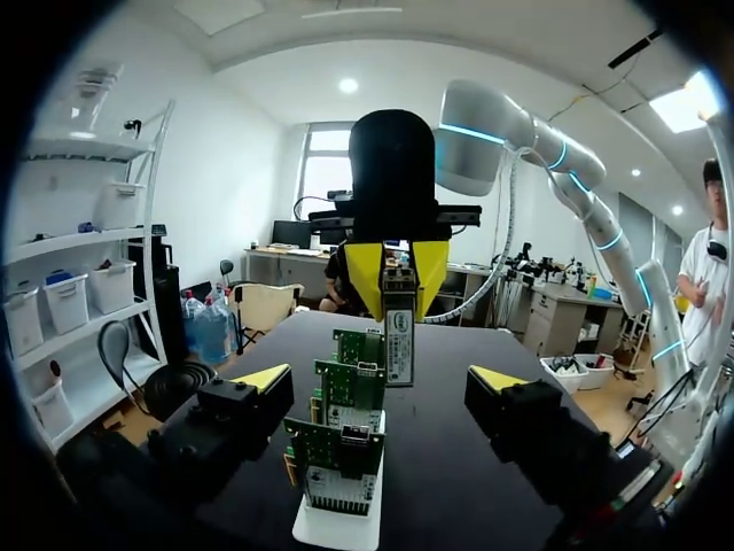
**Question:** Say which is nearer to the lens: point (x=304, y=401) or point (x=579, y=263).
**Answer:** point (x=304, y=401)

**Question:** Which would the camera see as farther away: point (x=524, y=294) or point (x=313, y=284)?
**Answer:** point (x=313, y=284)

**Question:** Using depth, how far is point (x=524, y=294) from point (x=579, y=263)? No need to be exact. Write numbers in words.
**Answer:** four feet

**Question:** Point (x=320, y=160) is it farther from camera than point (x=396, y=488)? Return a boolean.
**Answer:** true

